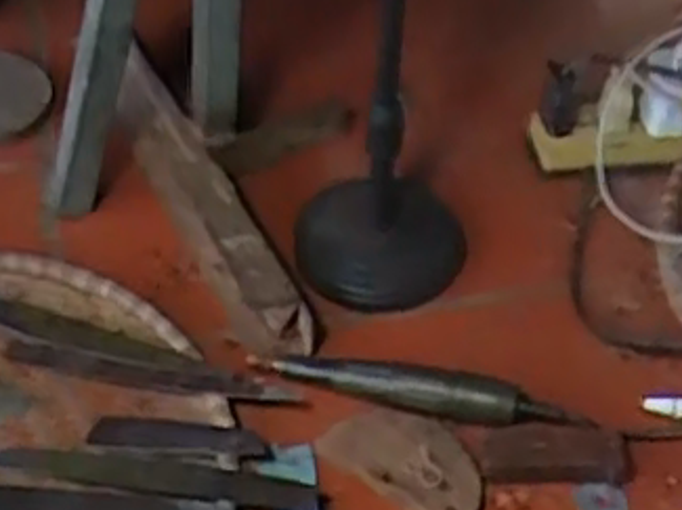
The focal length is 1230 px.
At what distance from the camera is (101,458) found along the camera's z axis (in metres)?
0.703

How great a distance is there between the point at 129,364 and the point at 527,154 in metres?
0.331

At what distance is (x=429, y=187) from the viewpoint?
0.872 metres

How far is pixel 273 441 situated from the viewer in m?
0.724

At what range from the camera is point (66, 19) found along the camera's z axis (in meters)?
0.976

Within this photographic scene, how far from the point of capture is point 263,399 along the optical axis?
0.737 meters

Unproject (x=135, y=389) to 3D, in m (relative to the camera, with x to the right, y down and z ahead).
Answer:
(-0.127, 0.083, 0.748)

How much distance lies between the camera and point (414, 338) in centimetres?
80.1

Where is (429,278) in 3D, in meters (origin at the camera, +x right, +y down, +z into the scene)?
(0.058, 0.016, 0.829)

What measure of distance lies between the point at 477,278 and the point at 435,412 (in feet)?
0.429

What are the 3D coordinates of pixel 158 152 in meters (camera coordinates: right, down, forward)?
(-0.130, -0.073, 0.876)

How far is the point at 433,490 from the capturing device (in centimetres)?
69.7

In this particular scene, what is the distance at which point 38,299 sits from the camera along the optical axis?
31.15 inches

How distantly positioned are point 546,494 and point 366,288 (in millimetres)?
185

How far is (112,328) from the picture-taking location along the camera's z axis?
0.779 metres
